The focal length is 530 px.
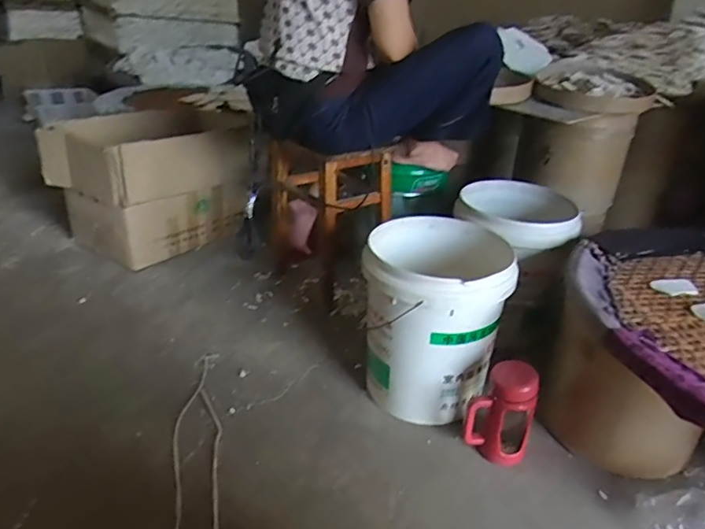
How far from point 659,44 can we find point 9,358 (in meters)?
1.931

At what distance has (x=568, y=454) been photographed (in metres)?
0.995

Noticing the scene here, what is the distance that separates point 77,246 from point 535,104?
1.422 meters

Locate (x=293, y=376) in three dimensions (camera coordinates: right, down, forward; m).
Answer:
(-0.130, 0.250, 1.197)

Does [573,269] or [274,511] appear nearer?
[274,511]

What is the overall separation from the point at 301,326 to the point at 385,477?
52.6cm

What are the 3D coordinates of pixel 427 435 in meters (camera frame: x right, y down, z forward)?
(0.148, 0.337, 1.045)

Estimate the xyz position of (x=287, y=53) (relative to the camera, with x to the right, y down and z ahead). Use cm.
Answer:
(-14.0, -45.8, 116.5)

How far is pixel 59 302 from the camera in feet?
4.835

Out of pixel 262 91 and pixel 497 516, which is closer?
pixel 497 516

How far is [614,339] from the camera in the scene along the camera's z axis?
0.770 metres

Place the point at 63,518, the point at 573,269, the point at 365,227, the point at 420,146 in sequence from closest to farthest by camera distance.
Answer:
the point at 63,518
the point at 573,269
the point at 420,146
the point at 365,227

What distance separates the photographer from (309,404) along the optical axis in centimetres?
112.1

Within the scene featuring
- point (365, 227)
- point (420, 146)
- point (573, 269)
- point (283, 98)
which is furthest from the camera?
point (365, 227)

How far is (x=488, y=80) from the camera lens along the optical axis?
1.148 m

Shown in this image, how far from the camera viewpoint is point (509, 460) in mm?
968

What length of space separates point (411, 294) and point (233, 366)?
1.682 feet

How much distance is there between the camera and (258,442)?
1.032 m

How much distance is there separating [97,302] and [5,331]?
0.223 meters

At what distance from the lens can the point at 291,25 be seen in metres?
1.154

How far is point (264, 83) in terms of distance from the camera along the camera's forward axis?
1218 millimetres

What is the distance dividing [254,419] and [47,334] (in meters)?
0.599

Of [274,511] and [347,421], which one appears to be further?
[347,421]
